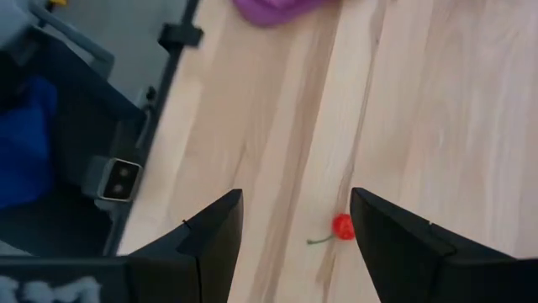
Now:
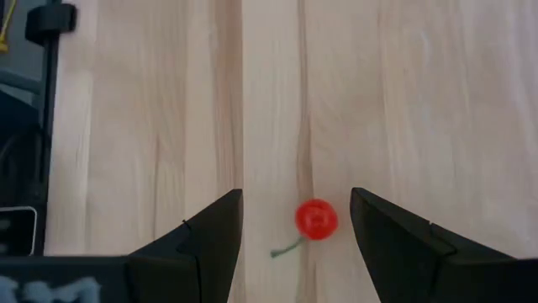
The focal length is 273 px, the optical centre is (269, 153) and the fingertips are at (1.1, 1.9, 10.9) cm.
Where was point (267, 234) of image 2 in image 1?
[308, 227]
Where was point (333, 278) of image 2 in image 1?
[345, 267]
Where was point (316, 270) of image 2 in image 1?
[335, 260]
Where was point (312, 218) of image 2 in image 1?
[344, 225]
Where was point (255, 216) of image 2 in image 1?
[302, 214]
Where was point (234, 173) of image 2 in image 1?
[294, 182]
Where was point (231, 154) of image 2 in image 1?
[295, 169]
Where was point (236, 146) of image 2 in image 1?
[300, 164]
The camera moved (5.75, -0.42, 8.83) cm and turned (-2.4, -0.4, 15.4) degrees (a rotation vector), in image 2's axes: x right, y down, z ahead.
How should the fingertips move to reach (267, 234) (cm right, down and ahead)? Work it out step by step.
Same point in image 1: (308, 227)
Lens distortion: small
Corrected for the turn = (308, 227) rotated by (2.4, 0.4, -15.4) degrees = (326, 202)
Disparity in x = 326 - 267 = 59 px
Pixels from centre = 326 - 269 = 57 px
Depth = (focal length * move right - pixels from centre * move ahead) / disparity = (273 * 5.75 - 57 * 8.83) / 59 = (1569.75 - 503.31) / 59 = 1066.44 / 59 = 18.1 cm
Right of the camera = (x - centre x) * depth / focal length = (267 - 269) * 18.1 / 273 = -0.1 cm
Down from the camera = (y - centre y) * depth / focal length = (234 - 153) * 18.1 / 273 = 5.4 cm
From the fingertips = (right, down, depth) - fingertips = (-0.1, 5.4, 18.1) - (1.1, 1.9, 10.9) = (-1.2, 3.5, 7.2) cm
Between the fingers? no
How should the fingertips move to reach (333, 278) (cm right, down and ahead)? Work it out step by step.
Same point in image 1: (345, 267)
Lens distortion: small
Corrected for the turn = (345, 267) rotated by (2.4, 0.4, -15.4) degrees = (372, 230)
Disparity in y = 230 - 278 = -48 px
Pixels from centre = 230 - 153 = 77 px
Depth = (focal length * move down - pixels from centre * move ahead) / disparity = (273 * (-0.42) - 77 * 8.83) / (-48) = (-114.66 - 679.91) / (-48) = -794.57 / (-48) = 16.6 cm
Right of the camera = (x - centre x) * depth / focal length = (333 - 269) * 16.6 / 273 = 3.9 cm
Down from the camera = (y - centre y) * depth / focal length = (278 - 153) * 16.6 / 273 = 7.6 cm
From the fingertips = (right, down, depth) - fingertips = (3.9, 7.6, 16.6) - (1.1, 1.9, 10.9) = (2.8, 5.7, 5.7) cm
Between the fingers? no
